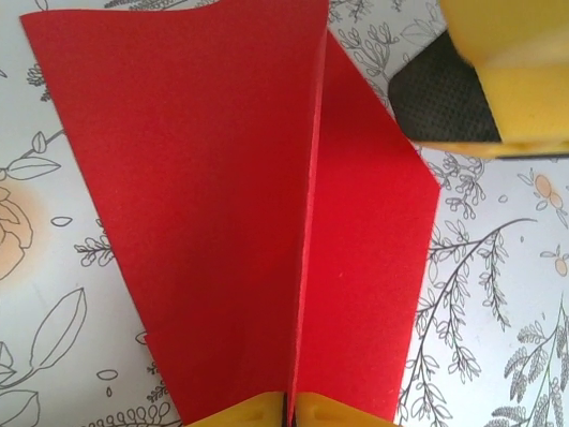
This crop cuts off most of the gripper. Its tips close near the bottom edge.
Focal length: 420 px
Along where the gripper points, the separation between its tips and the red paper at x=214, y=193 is 5.1 centimetres.
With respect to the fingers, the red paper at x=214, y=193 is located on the left.
